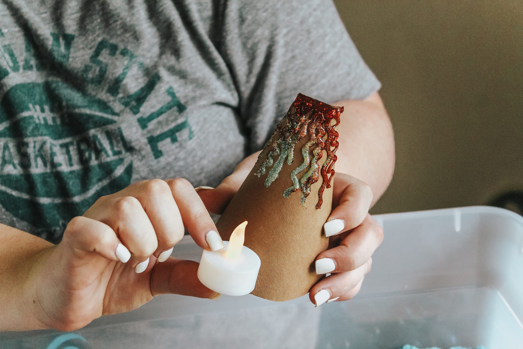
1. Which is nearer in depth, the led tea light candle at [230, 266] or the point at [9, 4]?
the led tea light candle at [230, 266]
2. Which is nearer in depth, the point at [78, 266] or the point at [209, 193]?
the point at [78, 266]
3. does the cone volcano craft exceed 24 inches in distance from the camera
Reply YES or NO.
NO
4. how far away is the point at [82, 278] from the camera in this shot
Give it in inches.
13.4 inches
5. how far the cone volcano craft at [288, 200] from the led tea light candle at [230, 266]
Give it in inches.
2.5 inches
